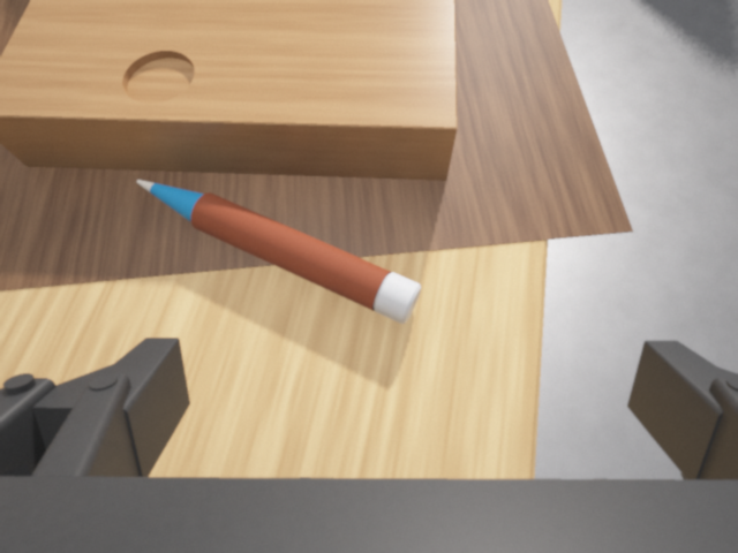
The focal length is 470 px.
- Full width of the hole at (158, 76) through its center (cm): 2.9 centimetres
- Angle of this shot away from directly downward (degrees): 24°
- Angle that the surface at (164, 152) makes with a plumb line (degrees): 0°
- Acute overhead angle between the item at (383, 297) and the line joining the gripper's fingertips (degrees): 26°
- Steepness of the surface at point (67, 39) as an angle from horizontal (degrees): 0°
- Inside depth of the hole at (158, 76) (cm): 0.4 centimetres
